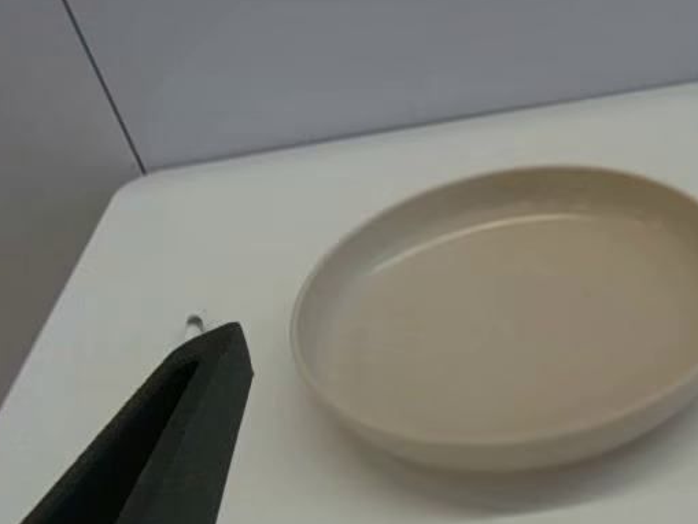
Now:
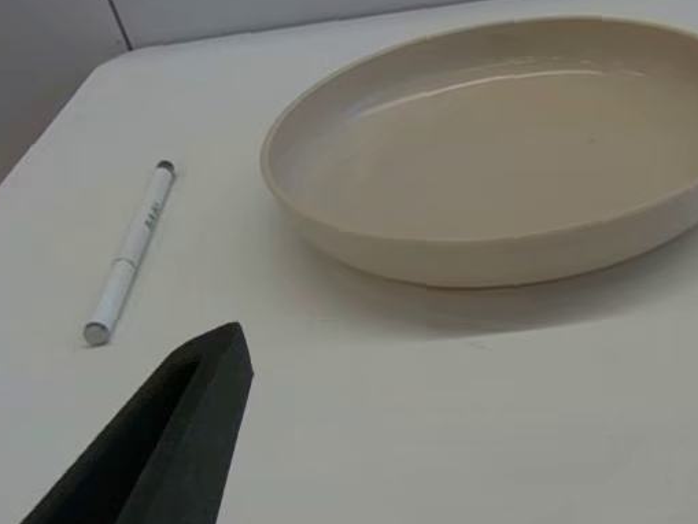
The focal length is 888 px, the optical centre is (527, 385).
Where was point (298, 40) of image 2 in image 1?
[305, 162]
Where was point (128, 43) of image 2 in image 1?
[141, 165]
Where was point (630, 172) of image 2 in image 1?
[628, 333]
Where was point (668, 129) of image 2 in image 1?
[661, 284]
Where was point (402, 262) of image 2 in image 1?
[429, 456]
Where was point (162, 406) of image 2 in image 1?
on the gripper
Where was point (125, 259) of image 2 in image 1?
hidden
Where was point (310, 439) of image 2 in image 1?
out of view
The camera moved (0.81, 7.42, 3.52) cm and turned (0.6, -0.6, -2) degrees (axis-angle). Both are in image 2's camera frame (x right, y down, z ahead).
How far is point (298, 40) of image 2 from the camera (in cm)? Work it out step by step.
In image 1: (305, 162)
Lens distortion: small
With the camera's turn undone = (305, 162) rotated by (-0.6, 0.6, 2) degrees = (323, 165)
Shift in y = 165 − 40 = 125 px
Pixels from centre = 165 − 385 = -220 px
Depth = (focal length × move down − pixels from centre × move ahead) / shift = (888 × 7.42 − (-220) × 3.52) / 125 = (6588.96 − (-774.4)) / 125 = 7363.36 / 125 = 58.9 cm
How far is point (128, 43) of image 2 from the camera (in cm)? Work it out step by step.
In image 1: (141, 165)
Lens distortion: small
With the camera's turn undone = (141, 165) rotated by (-0.6, 0.6, 2) degrees = (161, 163)
Shift in y = 163 − 43 = 120 px
Pixels from centre = 163 − 385 = -222 px
Depth = (focal length × move down − pixels from centre × move ahead) / shift = (888 × 7.42 − (-222) × 3.52) / 120 = (6588.96 − (-781.44)) / 120 = 7370.4 / 120 = 61.4 cm
